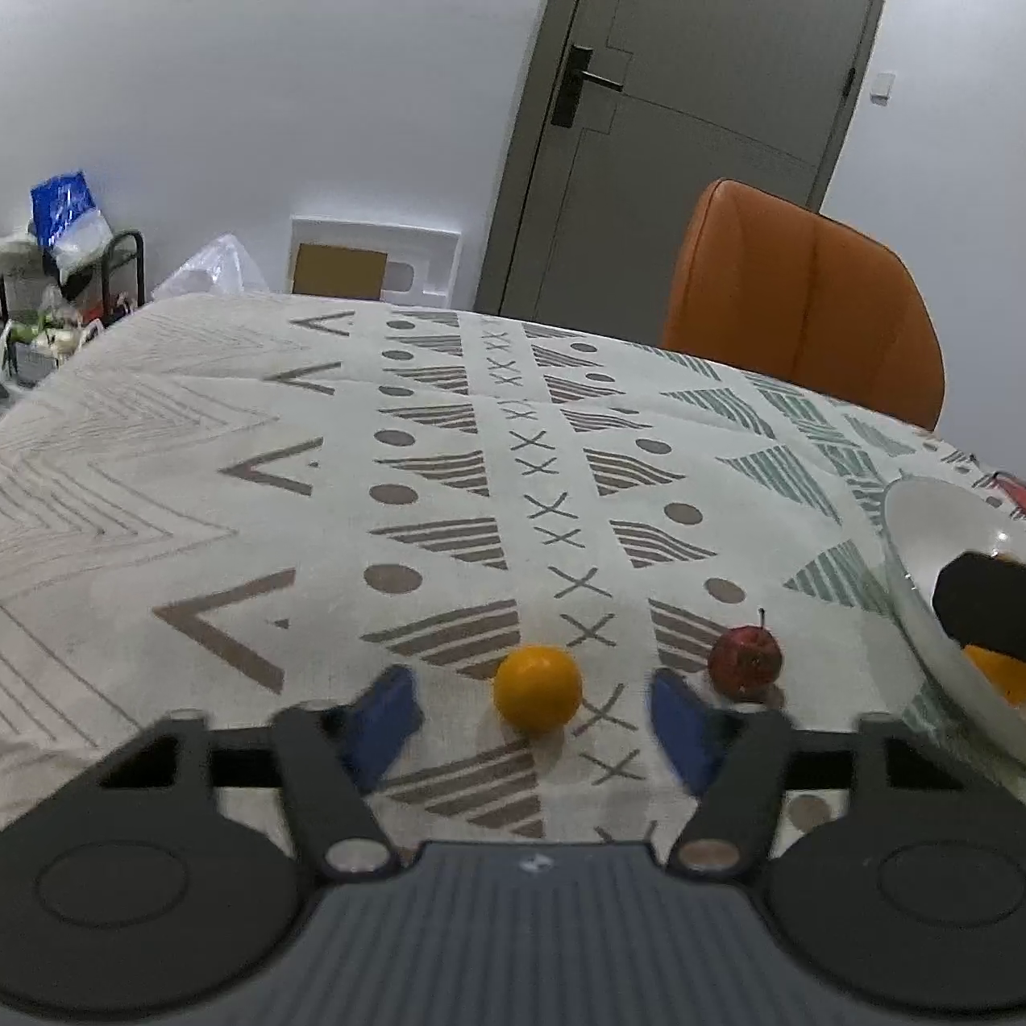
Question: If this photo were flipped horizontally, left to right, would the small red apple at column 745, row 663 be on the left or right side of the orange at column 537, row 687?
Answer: left

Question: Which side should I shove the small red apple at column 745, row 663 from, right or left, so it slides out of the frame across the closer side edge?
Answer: left

